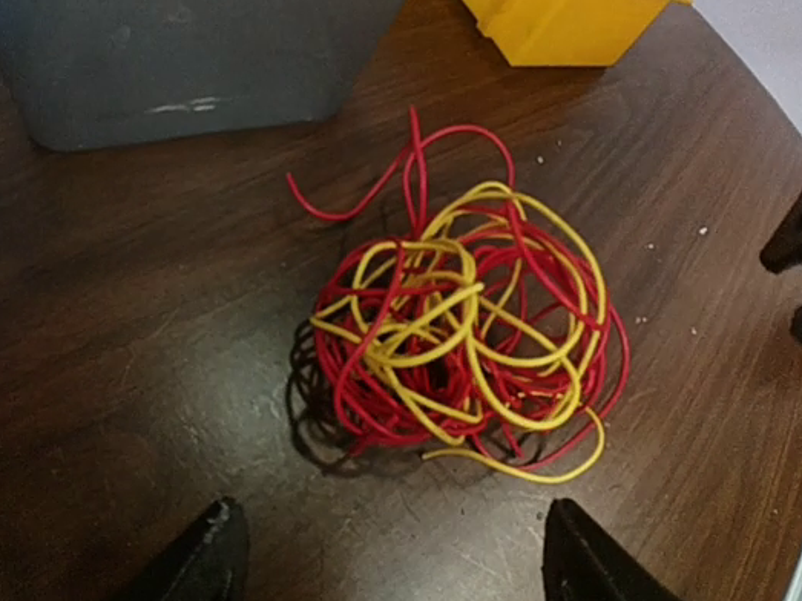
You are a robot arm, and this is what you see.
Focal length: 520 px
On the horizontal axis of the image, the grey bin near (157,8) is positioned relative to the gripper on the left.
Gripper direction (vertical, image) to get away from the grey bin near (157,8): down.
